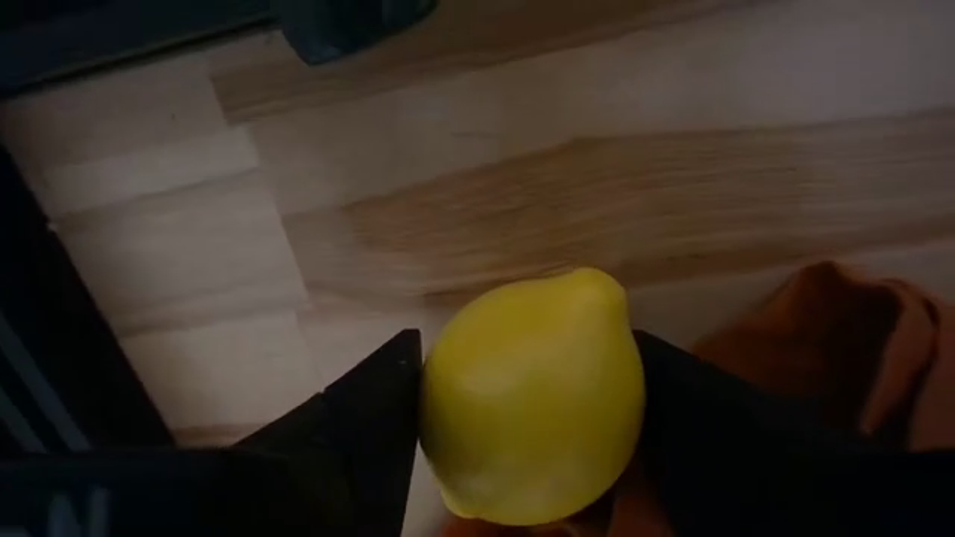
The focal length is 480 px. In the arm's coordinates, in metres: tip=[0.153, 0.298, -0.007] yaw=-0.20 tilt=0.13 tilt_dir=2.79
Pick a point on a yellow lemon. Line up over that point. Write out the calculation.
Yellow lemon: pixel (533, 396)
Going straight down, the gripper lands at: (525, 357)
Error right in the picture ~ 0.003 m
Error up in the picture ~ 0.007 m (as if seen from straight overhead; perspective puts the point's pixel below the landing spot)
Picture right, in the arm's axes = (cos(yaw), sin(yaw)) = (cos(-0.20), sin(-0.20)) = (0.980, -0.199)
Picture up, in the arm's axes = (-sin(yaw), cos(yaw)) = (0.199, 0.980)
Move = error right * picture right + error up * picture up = 0.003 * (0.980, -0.199) + 0.007 * (0.199, 0.980) = (0.004, 0.006) m
Goal = tip + move = (0.153, 0.298) + (0.004, 0.006) = (0.157, 0.304) m
Distance to move = sqrt(0.004**2 + 0.006**2) = 0.007 m
Already lined up (within 0.02 m)? 0.007 < 0.02, so yes
